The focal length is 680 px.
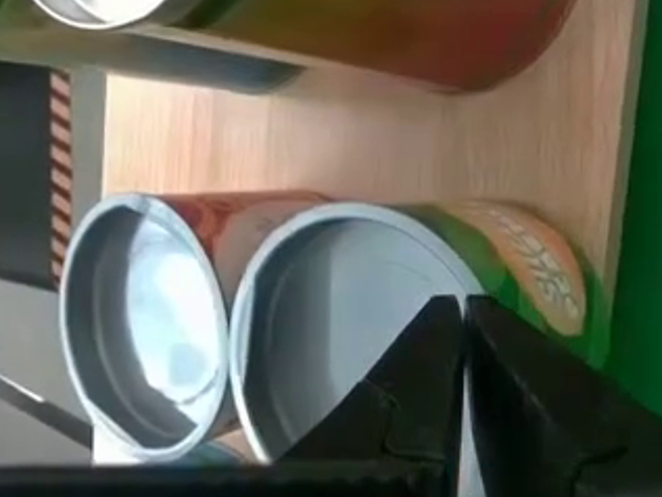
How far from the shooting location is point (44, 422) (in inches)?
73.49

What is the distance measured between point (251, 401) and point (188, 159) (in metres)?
0.117

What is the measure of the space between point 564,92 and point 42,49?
0.116 m

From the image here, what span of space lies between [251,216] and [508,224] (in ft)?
0.225

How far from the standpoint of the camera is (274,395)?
0.146 meters

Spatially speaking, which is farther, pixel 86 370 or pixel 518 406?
pixel 86 370

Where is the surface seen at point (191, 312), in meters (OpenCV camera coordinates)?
(-0.034, 0.015, 0.171)

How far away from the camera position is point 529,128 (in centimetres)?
15.6

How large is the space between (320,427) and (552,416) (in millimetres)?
23

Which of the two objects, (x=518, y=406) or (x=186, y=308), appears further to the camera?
(x=186, y=308)

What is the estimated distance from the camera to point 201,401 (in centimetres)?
17.2

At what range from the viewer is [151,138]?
0.247 m

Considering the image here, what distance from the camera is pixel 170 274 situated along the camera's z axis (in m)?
0.175

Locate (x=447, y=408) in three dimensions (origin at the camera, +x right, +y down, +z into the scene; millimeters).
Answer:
(12, 16, 69)

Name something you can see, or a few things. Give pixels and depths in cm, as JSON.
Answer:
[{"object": "shelf", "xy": [585, 157], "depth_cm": 14.8}]

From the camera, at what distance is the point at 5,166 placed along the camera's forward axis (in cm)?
198.0

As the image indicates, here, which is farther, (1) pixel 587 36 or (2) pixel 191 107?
(2) pixel 191 107

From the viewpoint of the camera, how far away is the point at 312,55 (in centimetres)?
11.7
